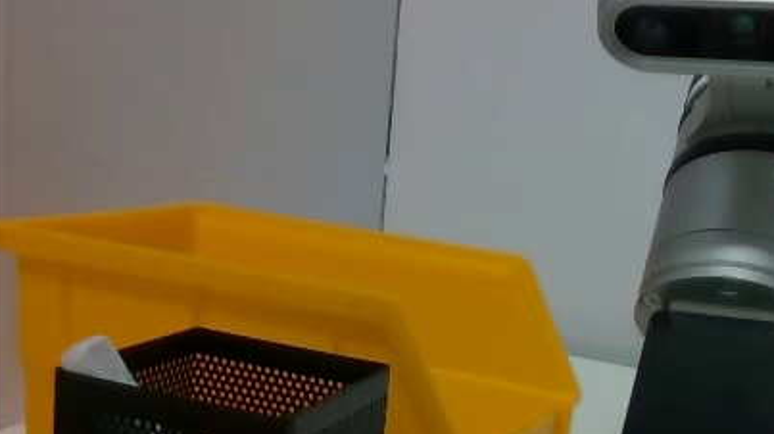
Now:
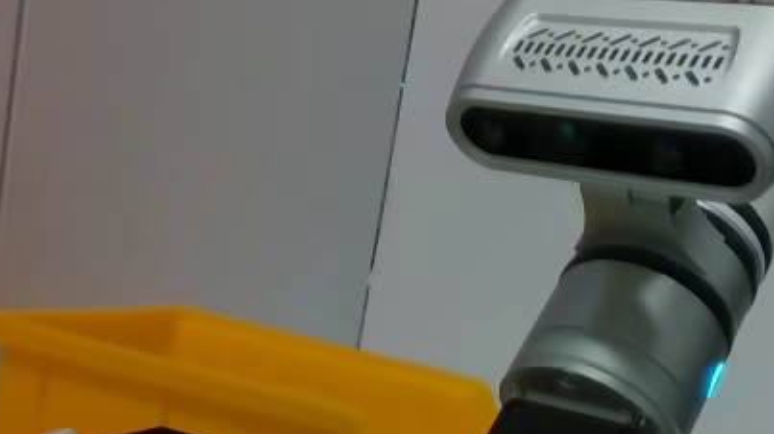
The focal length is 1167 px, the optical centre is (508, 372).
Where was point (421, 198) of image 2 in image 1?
[433, 71]
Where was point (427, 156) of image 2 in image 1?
[435, 24]
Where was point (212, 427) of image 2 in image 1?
[246, 324]
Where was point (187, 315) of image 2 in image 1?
[206, 211]
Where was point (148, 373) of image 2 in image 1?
[174, 272]
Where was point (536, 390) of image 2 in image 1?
moved
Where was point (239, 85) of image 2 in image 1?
out of view
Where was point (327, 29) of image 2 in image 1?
out of view
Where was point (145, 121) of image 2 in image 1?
[139, 7]
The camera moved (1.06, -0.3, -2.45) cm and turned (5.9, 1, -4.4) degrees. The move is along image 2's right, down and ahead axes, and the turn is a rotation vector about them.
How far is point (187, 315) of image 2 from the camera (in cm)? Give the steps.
Match in image 1: (206, 211)
Lens distortion: small
With the camera's turn undone = (206, 211) rotated by (-5.9, -1, 4.4) degrees = (196, 308)
Parallax in x = 196 - 187 = 9 px, too small to triangulate
Depth ≈ 61.4 cm
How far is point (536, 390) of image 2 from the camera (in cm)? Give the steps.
Match in image 1: it moved, so can't triangulate
Depth ≈ 31.1 cm
